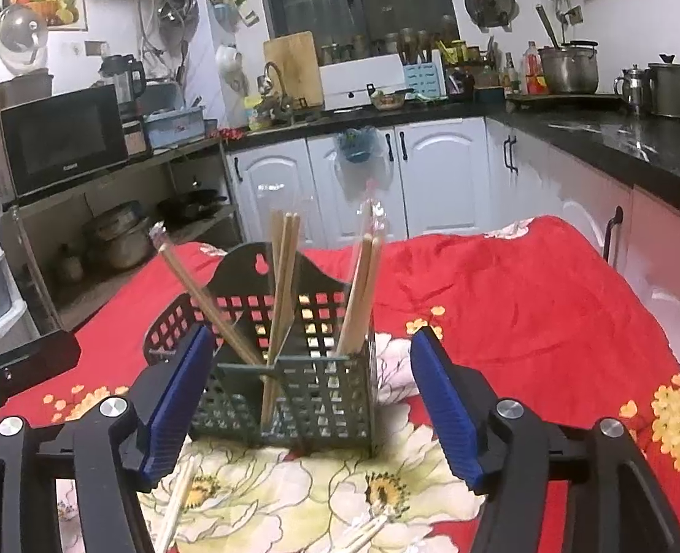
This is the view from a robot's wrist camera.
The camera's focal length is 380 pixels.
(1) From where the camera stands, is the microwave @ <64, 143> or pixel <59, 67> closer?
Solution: microwave @ <64, 143>
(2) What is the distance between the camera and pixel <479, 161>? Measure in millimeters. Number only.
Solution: 1537
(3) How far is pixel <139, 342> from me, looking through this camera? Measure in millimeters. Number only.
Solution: 470
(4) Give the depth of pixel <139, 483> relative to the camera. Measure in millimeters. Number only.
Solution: 63
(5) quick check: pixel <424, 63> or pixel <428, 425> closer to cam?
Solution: pixel <428, 425>
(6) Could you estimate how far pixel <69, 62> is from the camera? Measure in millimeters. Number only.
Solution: 1122
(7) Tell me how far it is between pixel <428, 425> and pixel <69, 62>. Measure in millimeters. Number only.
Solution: 1819
